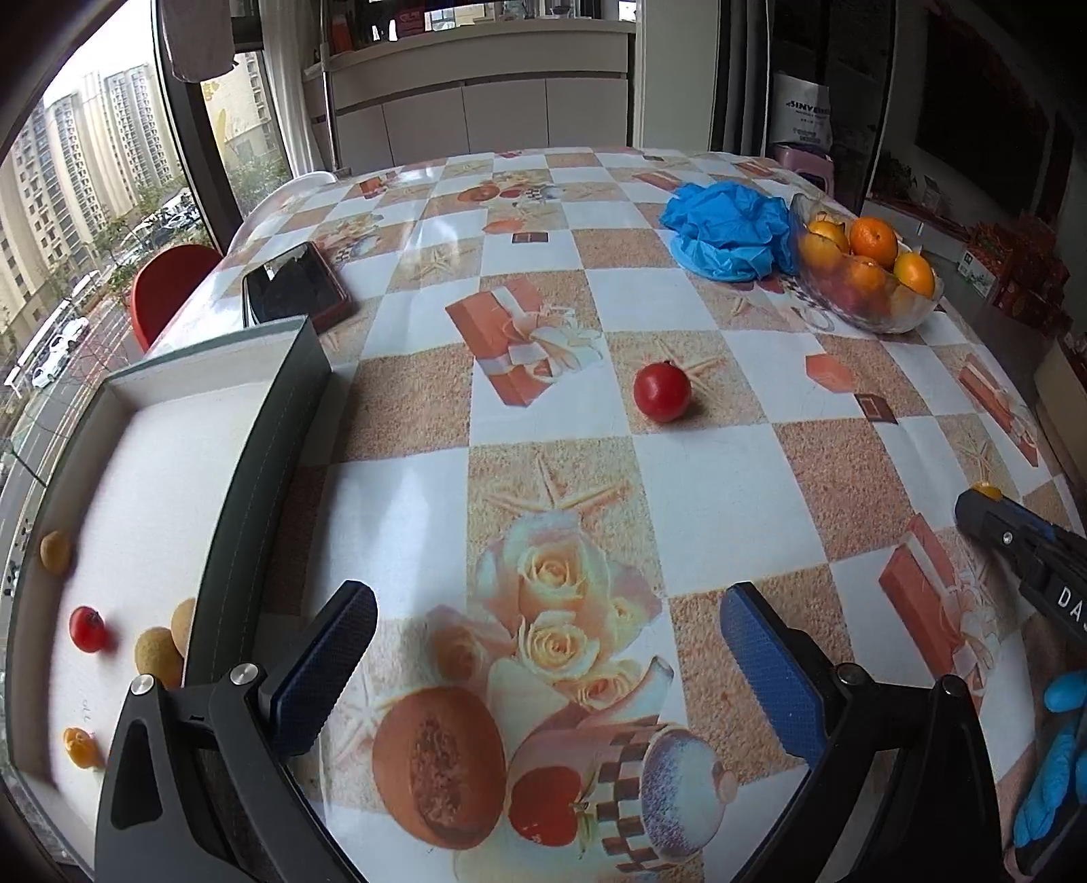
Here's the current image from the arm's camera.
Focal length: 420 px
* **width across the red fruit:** 24 mm
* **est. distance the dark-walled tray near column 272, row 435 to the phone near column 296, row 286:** 171 mm
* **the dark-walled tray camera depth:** 140 mm
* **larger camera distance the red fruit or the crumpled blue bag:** the crumpled blue bag
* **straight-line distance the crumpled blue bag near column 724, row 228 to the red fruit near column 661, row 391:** 162 mm
